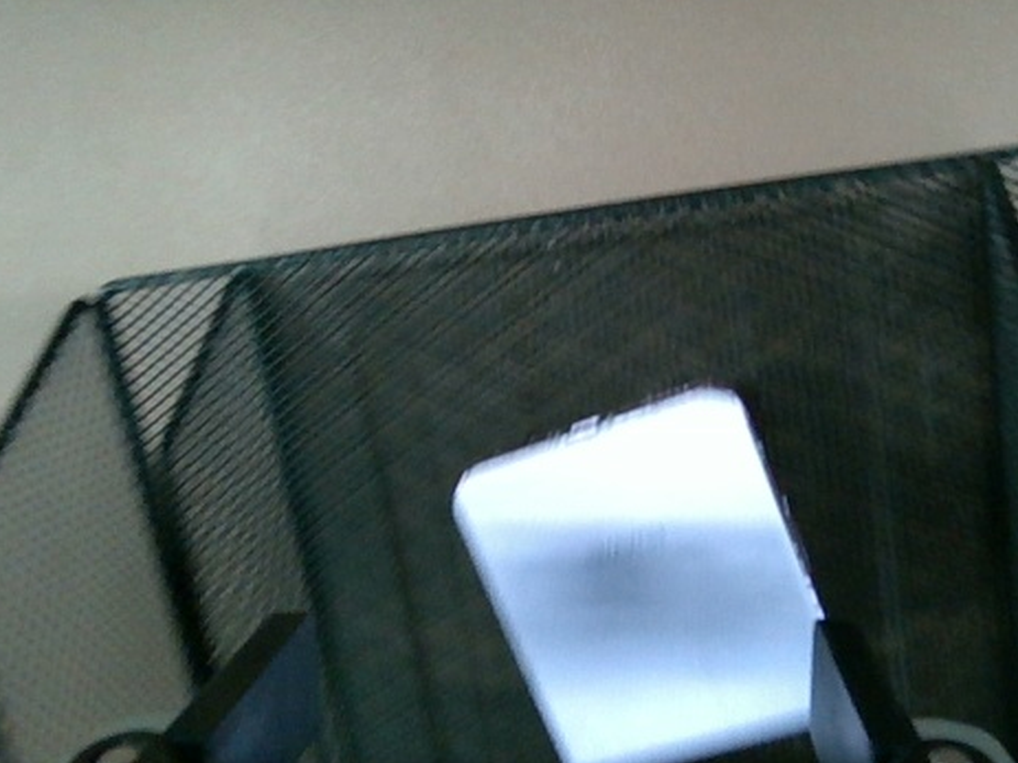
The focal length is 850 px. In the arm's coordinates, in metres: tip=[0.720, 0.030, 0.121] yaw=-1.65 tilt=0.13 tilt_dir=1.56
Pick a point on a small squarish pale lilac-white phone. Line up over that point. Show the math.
Small squarish pale lilac-white phone: at (634, 594)
Where the gripper would land: (610, 537)
Offset right in the image ≈ 0.005 m
Offset up in the image ≈ -0.016 m
Image right, in the arm's axes = (cos(yaw), sin(yaw)) = (cos(-1.65), sin(-1.65)) = (-0.079, -0.997)
Image up, in the arm's axes = (-sin(yaw), cos(yaw)) = (0.997, -0.079)
Move = offset right × image right + offset up × image up = 0.005 × (-0.079, -0.997) + (-0.016) × (0.997, -0.079) = (-0.016, -0.004) m
New position = tip + move = (0.720, 0.030) + (-0.016, -0.004) = (0.704, 0.026) m
Length of the move = √((-0.016)² + (-0.004)²) = 0.016 m
Lined up already (within 0.02 m)? 0.016 < 0.02, so yes
